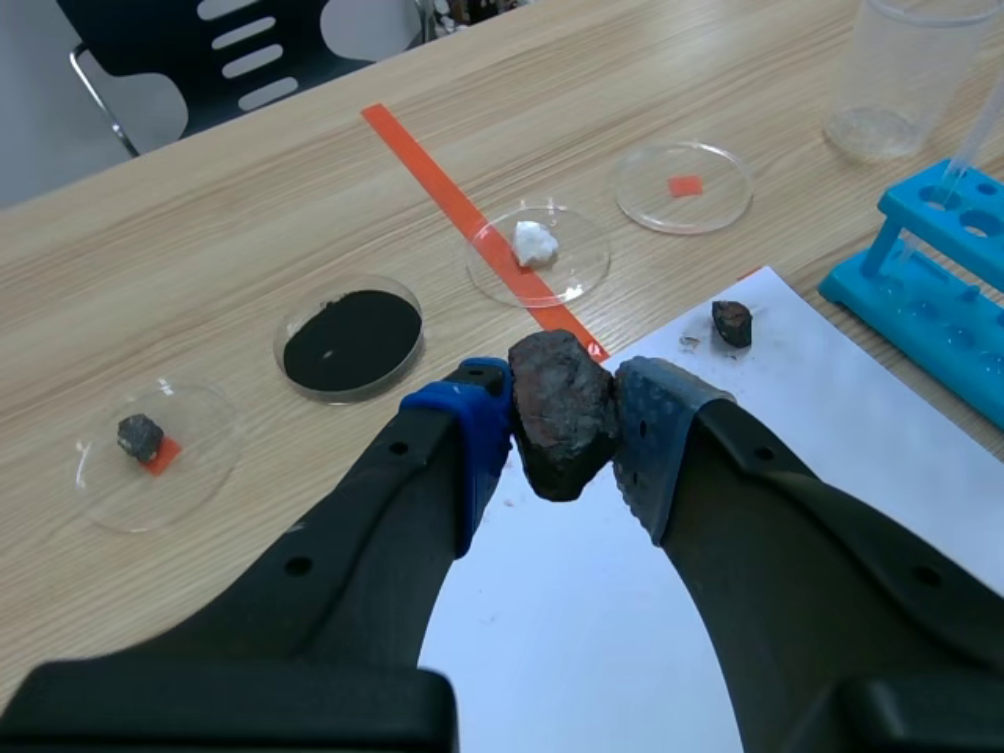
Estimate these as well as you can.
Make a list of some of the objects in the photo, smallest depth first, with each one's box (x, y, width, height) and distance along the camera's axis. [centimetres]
- white paper sheet: [422, 270, 582, 483], 26.0 cm
- blue test tube rack: [819, 162, 185, 266], 31.2 cm
- clear petri dish: [75, 380, 167, 152], 31.7 cm
- red square piece: [140, 436, 42, 41], 32.9 cm
- clear petri dish: [273, 276, 151, 129], 35.7 cm
- clear plastic cup: [825, 0, 179, 158], 36.5 cm
- white cotton piece: [513, 221, 45, 46], 37.7 cm
- clear petri dish: [466, 199, 144, 110], 38.0 cm
- clear petri dish: [615, 141, 138, 94], 41.3 cm
- red square piece: [668, 176, 35, 22], 41.3 cm
- orange tape strip: [362, 105, 247, 257], 41.7 cm
- black chair: [58, 0, 312, 157], 90.0 cm

